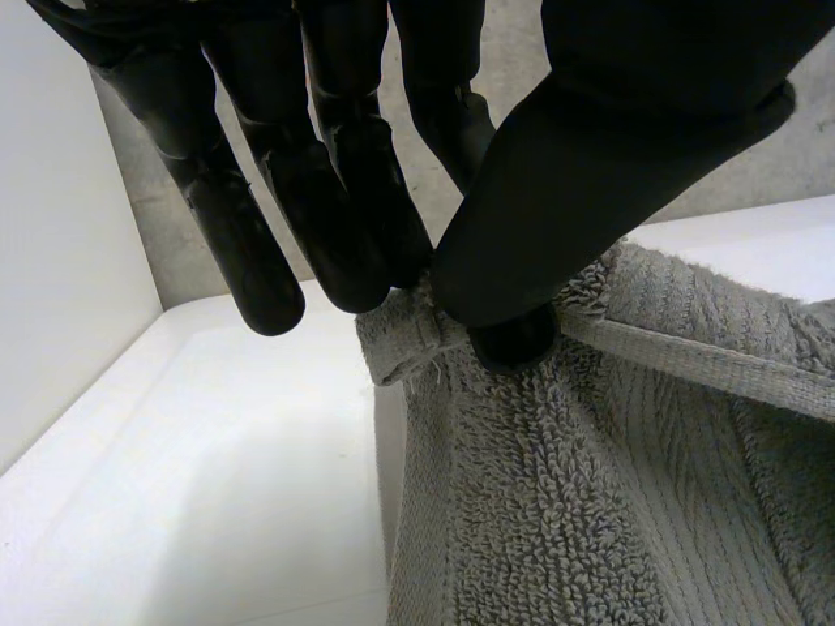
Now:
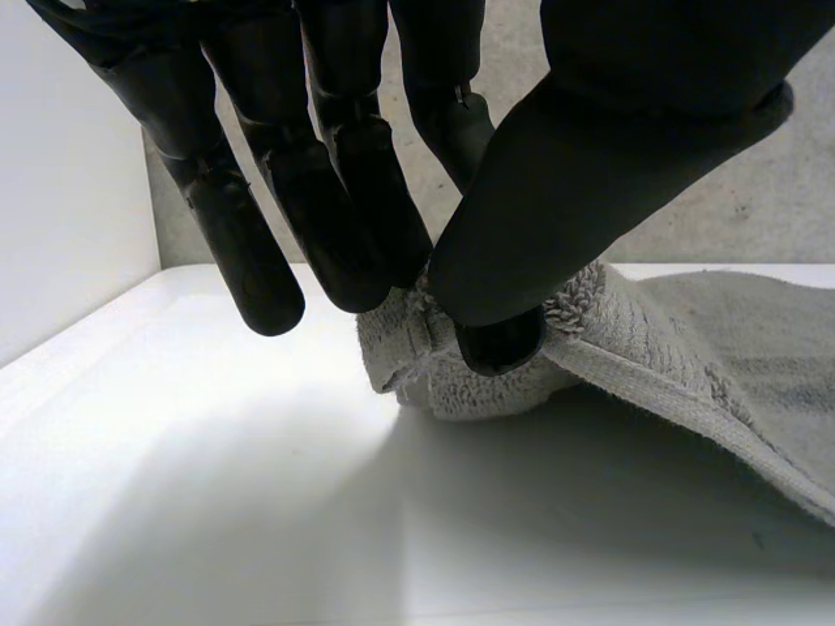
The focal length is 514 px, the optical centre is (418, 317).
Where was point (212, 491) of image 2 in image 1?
[276, 501]
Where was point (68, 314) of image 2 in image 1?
[91, 369]
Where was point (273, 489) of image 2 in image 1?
[329, 491]
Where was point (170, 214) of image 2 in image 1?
[162, 257]
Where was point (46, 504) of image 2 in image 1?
[135, 537]
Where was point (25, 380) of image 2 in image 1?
[74, 435]
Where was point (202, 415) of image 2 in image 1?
[247, 439]
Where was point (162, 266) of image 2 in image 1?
[164, 308]
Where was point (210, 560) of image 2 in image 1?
[293, 557]
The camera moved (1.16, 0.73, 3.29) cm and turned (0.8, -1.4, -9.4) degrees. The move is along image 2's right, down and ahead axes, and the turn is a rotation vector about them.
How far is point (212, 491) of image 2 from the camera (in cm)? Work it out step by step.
Match in image 1: (276, 501)
Lens distortion: small
Corrected for the turn = (276, 501) rotated by (-0.8, 1.4, 9.4) degrees = (260, 483)
Shift in x = 260 - 212 = 48 px
Pixels from centre = 260 - 418 = -158 px
Depth = (focal length × move right - pixels from centre × move ahead) / shift = (514 × 1.16 - (-158) × 3.29) / 48 = (596.24 - (-519.82)) / 48 = 1116.06 / 48 = 23.3 cm
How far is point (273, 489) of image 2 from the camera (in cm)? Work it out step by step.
Match in image 1: (329, 491)
Lens distortion: small
Corrected for the turn = (329, 491) rotated by (-0.8, 1.4, 9.4) degrees = (314, 482)
Shift in x = 314 - 273 = 41 px
Pixels from centre = 314 - 418 = -104 px
Depth = (focal length × move right - pixels from centre × move ahead) / shift = (514 × 1.16 - (-104) × 3.29) / 41 = (596.24 - (-342.16)) / 41 = 938.4 / 41 = 22.9 cm
